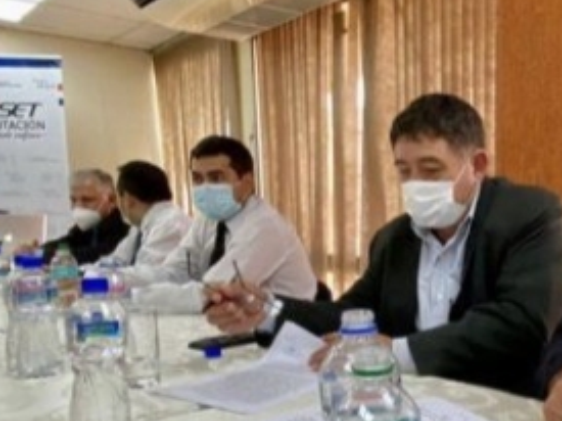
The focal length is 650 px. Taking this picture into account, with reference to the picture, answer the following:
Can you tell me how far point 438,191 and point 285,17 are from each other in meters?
2.60

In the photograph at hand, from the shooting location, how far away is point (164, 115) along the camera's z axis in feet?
19.3

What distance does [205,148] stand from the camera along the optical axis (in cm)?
258

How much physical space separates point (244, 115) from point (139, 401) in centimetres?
389

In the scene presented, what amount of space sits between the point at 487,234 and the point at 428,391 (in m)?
0.51

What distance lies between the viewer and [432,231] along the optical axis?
1.63m

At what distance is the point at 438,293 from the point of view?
1.57 meters

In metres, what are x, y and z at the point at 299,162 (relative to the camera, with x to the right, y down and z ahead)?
(0.14, -0.31, 4.21)

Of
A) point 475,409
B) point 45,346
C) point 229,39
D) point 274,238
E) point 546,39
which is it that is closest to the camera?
point 475,409

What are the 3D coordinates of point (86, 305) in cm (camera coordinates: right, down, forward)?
(-31, 15, 115)

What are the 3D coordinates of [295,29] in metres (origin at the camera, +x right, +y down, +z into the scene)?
(0.11, -1.13, 4.13)

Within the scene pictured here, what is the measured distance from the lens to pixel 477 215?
4.91 ft

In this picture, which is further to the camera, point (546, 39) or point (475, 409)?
point (546, 39)

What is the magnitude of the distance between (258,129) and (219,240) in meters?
2.09

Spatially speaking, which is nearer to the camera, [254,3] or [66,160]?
[254,3]

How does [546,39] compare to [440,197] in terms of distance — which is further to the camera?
[546,39]

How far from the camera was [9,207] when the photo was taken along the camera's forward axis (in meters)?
5.19

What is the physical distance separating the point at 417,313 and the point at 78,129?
4.61 meters

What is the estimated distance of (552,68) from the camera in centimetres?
193

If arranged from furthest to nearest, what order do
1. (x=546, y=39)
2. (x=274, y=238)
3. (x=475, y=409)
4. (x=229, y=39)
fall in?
1. (x=229, y=39)
2. (x=274, y=238)
3. (x=546, y=39)
4. (x=475, y=409)

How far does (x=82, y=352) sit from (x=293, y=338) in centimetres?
43

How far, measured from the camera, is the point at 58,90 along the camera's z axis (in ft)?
17.2

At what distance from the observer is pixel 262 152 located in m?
4.62
